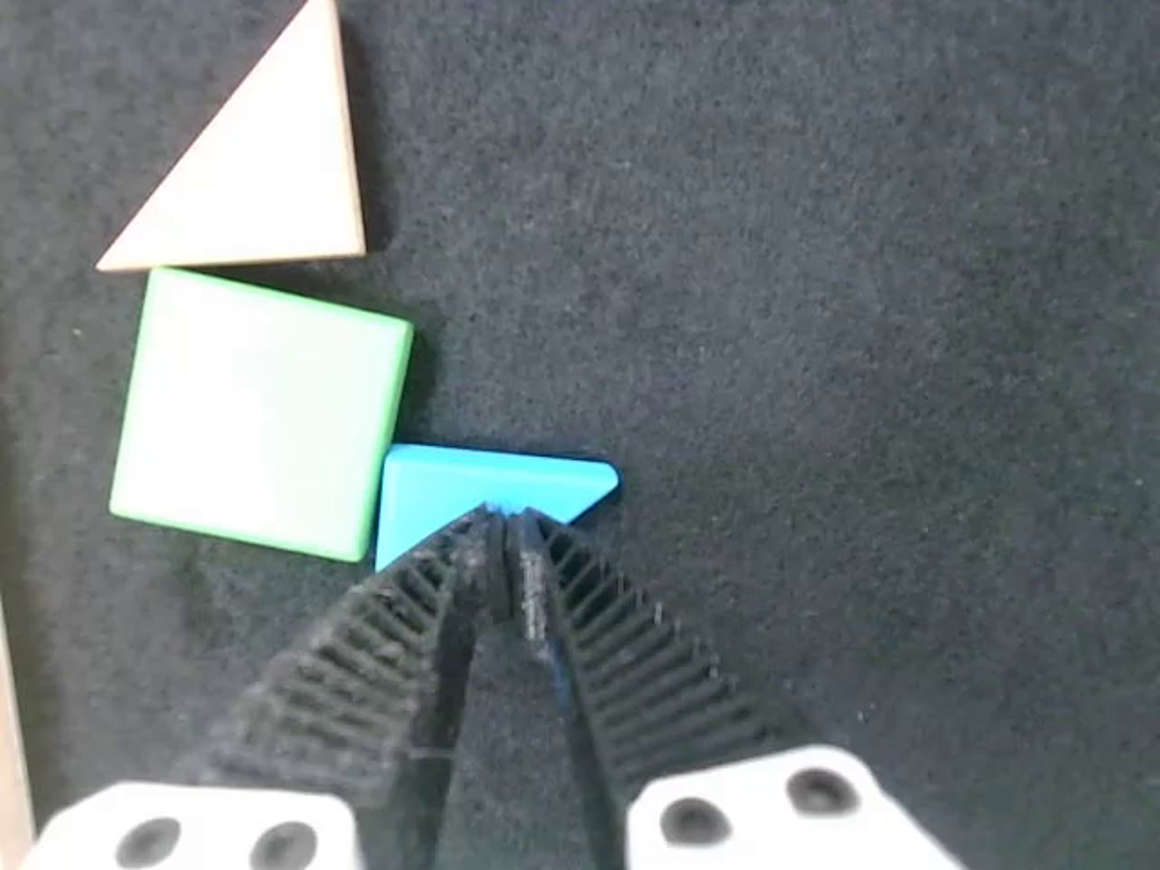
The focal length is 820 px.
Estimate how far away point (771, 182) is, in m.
0.13
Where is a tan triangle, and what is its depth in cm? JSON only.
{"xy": [252, 174], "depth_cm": 11.7}
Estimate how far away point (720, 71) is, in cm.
12.6
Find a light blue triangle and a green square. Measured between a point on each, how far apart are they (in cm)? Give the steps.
Light blue triangle: at (524, 481), depth ≈ 12.5 cm
Green square: at (265, 415), depth ≈ 11.8 cm
Offset across the image ≈ 3.8 cm
Depth offset = 12.5 − 11.8 = 0.7 cm
Total distance = √(offset across the image² + depth offset²) = √(3.8² + 0.7²) = 3.9 cm
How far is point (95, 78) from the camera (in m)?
0.12
